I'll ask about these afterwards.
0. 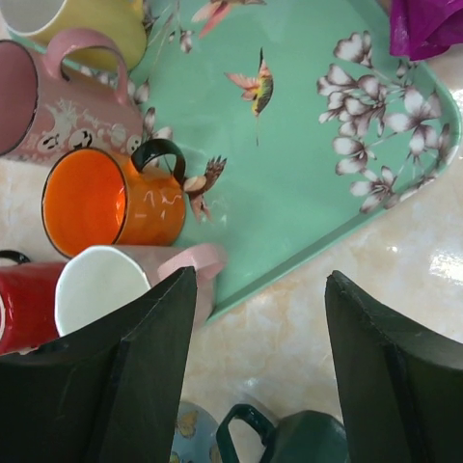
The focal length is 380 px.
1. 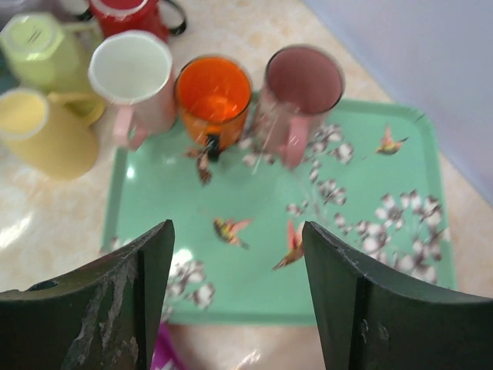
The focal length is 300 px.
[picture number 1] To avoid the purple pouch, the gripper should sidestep right.
